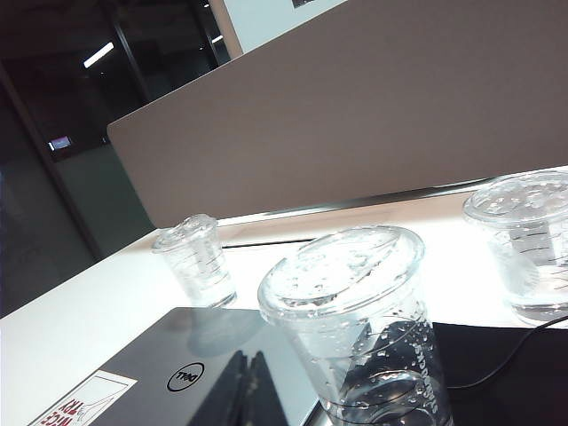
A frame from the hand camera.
Query: Looking at this photo, what's the depth of the spot at pixel (349, 44)? (in cm)
Result: 63.4
Query: Please tell me the depth of the spot at pixel (431, 112) as seen from the camera. (in cm)
Result: 61.8
Query: Estimate how far from the lens the spot at pixel (38, 77) is. (in cm)
Result: 315.8
Query: Is it the spot at pixel (408, 52) or the spot at pixel (96, 186) that's closer to the camera?
Result: spot at pixel (408, 52)
Query: Is the spot at pixel (237, 113) further away from the camera than the spot at pixel (463, 83)? Write 1 for yes and 0 for no.
Result: 1
Query: How distant is the spot at pixel (408, 52) from the spot at pixel (38, 77)? (in cm)
Result: 343.0
